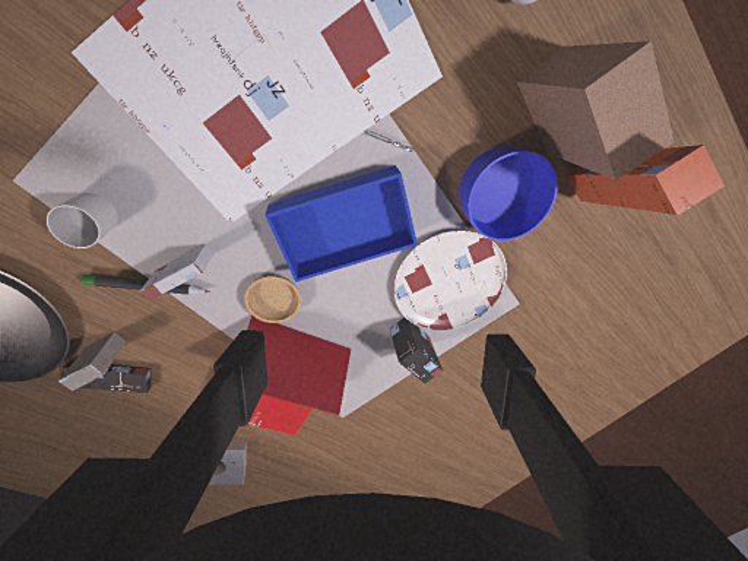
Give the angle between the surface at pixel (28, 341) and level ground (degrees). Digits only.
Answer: 0
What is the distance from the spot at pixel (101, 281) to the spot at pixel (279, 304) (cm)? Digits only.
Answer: 21.6
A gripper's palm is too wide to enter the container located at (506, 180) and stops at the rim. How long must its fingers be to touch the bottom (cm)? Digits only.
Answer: 4.4
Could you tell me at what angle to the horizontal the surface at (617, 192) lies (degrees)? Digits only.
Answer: 90
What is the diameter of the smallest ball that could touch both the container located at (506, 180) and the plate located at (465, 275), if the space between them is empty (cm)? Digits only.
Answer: 0.9
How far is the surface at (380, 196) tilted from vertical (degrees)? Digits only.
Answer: 90
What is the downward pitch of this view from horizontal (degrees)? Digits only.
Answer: 58
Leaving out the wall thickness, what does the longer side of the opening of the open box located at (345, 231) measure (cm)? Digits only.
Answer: 15.2
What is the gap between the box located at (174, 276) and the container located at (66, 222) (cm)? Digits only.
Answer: 6.6
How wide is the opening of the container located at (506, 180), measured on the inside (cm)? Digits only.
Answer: 10.3
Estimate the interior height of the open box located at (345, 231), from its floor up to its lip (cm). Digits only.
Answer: 3.2
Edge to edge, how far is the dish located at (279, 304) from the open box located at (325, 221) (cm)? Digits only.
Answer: 1.4
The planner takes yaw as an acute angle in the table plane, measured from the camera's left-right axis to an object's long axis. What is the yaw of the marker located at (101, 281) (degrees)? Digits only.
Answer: 12
